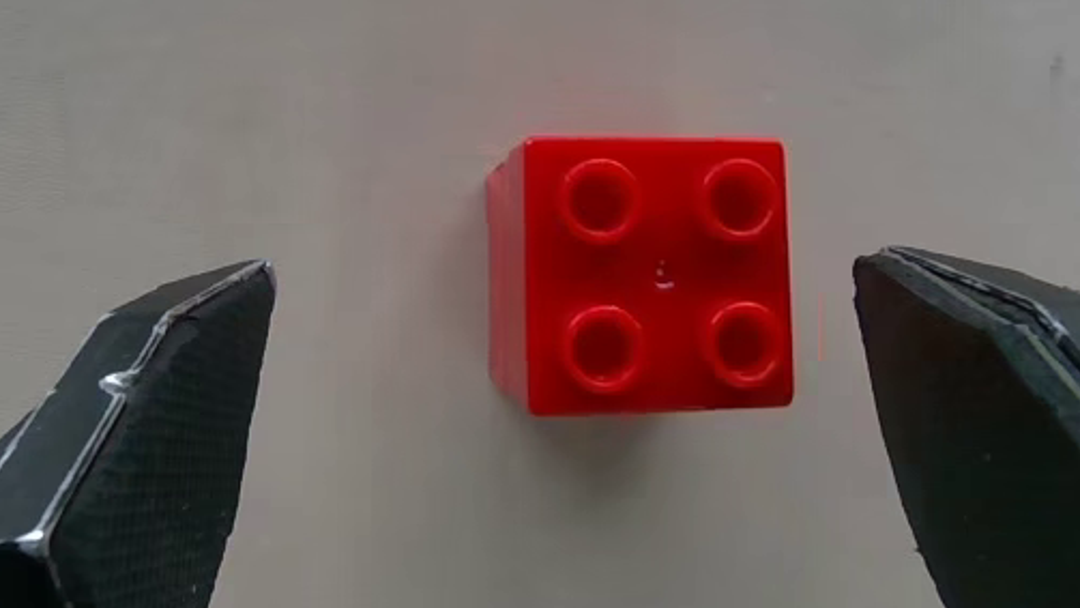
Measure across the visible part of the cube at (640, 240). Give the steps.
Physical size ≈ 3.3 cm
Endpoints: (639, 139), (642, 414)
Size in the image = √((642 − 639)² + (414 − 139)²) = 275 px
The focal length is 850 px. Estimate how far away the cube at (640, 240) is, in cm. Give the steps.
Distance from the camera = focal length × physical size ÷ size in the image = 850 × 3.3 ÷ 275 = 10.2 cm
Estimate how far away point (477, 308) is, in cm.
12.9
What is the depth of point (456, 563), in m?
0.125
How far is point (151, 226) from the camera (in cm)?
12.5
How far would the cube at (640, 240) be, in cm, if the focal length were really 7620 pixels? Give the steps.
Distance from the camera = focal length × physical size ÷ size in the image = 7620 × 3.3 ÷ 275 = 91.4 cm
